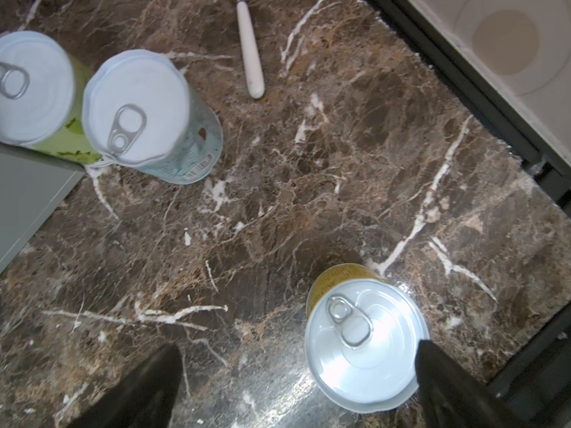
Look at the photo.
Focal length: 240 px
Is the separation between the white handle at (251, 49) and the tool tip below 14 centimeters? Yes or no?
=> no
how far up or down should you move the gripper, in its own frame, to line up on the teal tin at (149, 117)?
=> up: 6.9 centimeters
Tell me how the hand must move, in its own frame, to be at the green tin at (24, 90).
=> left: 18.6 centimeters, up: 8.4 centimeters, forward: 12.8 centimeters
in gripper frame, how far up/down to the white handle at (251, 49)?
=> up: 11.3 centimeters
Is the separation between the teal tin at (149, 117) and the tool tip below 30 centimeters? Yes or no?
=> yes
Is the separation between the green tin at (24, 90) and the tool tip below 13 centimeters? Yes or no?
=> no
